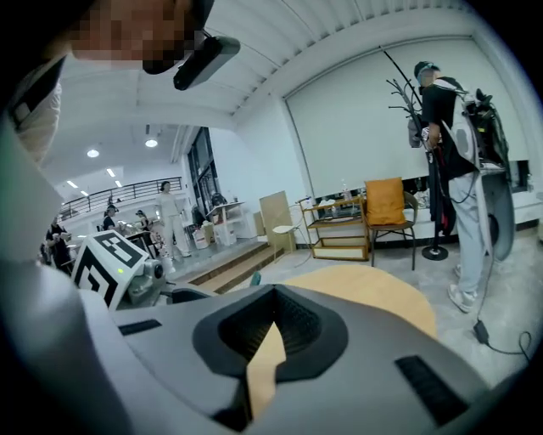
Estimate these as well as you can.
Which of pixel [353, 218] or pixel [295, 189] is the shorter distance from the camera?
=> pixel [353, 218]
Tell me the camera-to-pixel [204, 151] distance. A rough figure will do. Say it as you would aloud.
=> fourteen feet
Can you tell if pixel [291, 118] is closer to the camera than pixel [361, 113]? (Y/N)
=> N
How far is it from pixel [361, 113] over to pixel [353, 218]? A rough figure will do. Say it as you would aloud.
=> five feet
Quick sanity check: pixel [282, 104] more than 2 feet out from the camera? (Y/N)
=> Y
